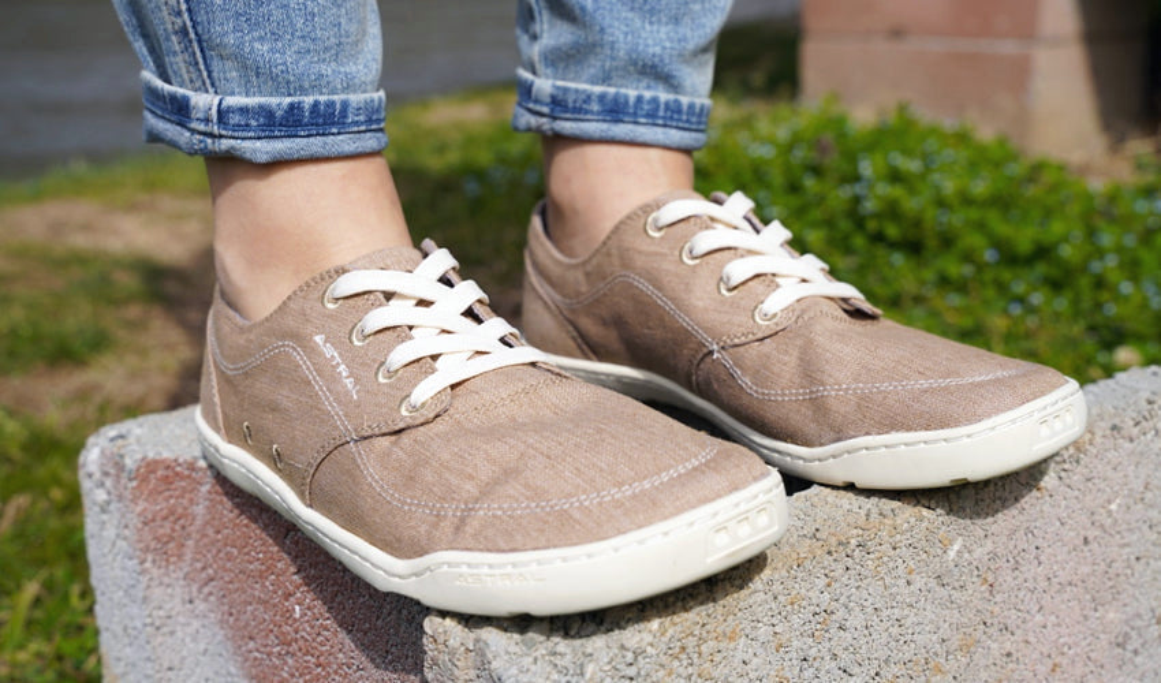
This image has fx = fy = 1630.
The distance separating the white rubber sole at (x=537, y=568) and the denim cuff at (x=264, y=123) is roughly 9.7 inches.
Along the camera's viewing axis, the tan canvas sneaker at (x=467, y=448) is 27.7 inches out.
